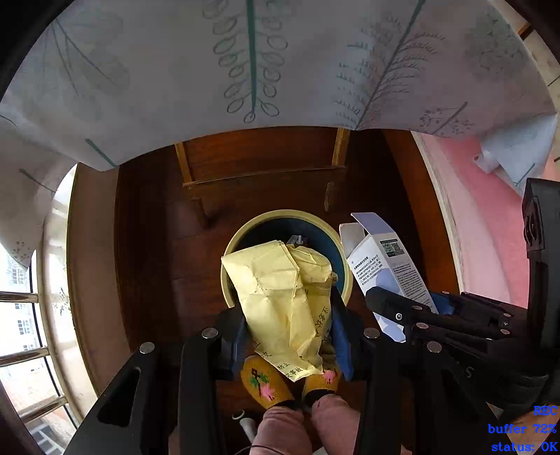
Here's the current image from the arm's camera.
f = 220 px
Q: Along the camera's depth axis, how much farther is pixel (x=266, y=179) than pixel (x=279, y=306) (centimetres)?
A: 40.6
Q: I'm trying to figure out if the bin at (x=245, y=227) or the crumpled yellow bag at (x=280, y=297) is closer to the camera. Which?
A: crumpled yellow bag
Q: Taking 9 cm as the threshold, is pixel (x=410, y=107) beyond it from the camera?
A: yes
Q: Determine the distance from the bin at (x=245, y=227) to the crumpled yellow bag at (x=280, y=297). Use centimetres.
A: 30.4
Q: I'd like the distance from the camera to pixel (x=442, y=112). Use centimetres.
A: 13.2
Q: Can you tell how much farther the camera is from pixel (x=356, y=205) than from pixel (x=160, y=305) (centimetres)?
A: 13.7
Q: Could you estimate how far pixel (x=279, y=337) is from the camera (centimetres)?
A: 8.8
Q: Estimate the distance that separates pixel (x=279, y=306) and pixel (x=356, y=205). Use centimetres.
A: 65.8
